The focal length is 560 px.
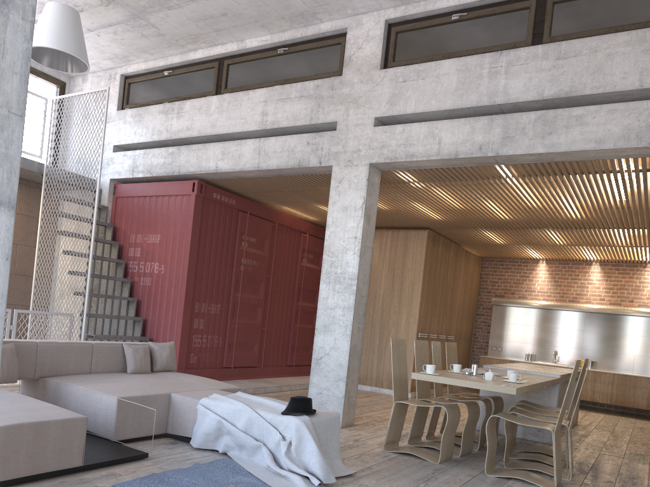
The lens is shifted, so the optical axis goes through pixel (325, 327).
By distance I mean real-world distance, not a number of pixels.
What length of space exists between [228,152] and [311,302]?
4201mm

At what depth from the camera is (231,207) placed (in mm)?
9119

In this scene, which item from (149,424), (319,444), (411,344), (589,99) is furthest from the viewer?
(411,344)

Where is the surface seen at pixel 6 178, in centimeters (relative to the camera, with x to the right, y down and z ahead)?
(-122, -57, 213)

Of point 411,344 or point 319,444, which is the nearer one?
point 319,444

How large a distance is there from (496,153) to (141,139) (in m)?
5.71

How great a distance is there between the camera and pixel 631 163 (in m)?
6.10

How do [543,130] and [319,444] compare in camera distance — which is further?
[543,130]

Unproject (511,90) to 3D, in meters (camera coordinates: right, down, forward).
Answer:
(1.98, -2.52, 5.92)

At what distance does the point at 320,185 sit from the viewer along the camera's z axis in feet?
26.8

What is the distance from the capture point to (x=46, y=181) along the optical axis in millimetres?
9229

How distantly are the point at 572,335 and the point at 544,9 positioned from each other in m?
8.06

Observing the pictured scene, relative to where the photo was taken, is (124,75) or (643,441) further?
(124,75)

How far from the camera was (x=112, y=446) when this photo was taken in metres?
4.68

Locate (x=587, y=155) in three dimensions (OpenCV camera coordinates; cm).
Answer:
(267, -175, 566)

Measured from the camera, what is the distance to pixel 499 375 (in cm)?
628

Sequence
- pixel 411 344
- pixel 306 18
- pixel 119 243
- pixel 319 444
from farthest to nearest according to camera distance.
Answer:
pixel 411 344
pixel 119 243
pixel 306 18
pixel 319 444

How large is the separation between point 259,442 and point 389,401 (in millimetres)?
5262

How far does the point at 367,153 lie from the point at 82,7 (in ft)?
14.4

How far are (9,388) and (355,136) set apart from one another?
17.8ft

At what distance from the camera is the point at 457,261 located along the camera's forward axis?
12.2 meters

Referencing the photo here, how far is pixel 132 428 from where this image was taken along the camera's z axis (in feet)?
16.5

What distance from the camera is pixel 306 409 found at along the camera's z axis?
4.75 meters
